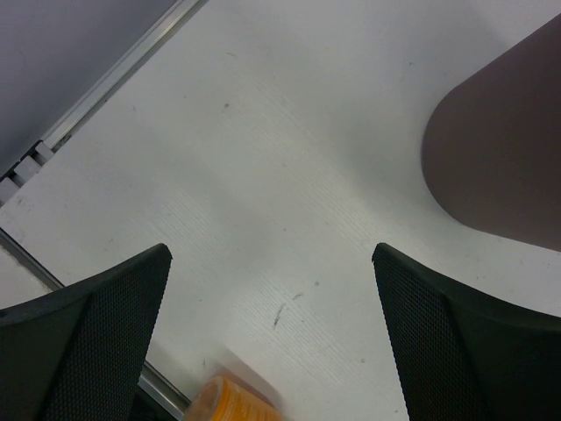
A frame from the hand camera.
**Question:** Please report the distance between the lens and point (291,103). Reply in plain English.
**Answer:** Around 32.8 cm.

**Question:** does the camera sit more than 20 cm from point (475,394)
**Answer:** no

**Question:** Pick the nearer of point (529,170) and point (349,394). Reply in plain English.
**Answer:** Point (529,170) is in front.

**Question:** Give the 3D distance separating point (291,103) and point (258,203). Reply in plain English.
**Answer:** Estimated: 10.2 cm.

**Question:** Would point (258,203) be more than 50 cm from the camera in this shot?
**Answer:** no

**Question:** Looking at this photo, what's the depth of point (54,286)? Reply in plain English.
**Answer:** I'd estimate 32.1 cm.

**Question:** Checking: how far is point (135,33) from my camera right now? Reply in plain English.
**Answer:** Approximately 32.6 cm.

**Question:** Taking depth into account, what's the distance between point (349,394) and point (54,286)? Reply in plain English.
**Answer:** 30.6 cm

